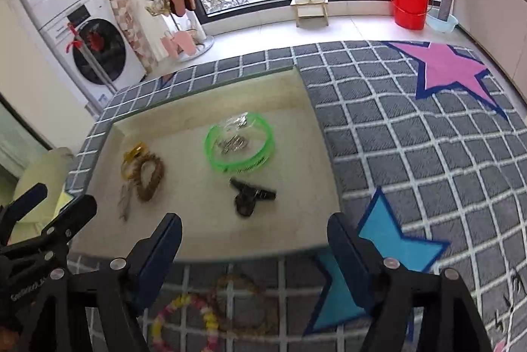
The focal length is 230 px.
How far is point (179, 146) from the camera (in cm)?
27.9
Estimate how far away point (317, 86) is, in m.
0.284
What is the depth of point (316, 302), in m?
0.147
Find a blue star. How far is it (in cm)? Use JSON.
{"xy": [336, 308], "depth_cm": 13.9}
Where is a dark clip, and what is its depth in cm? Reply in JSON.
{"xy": [250, 194], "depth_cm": 19.6}
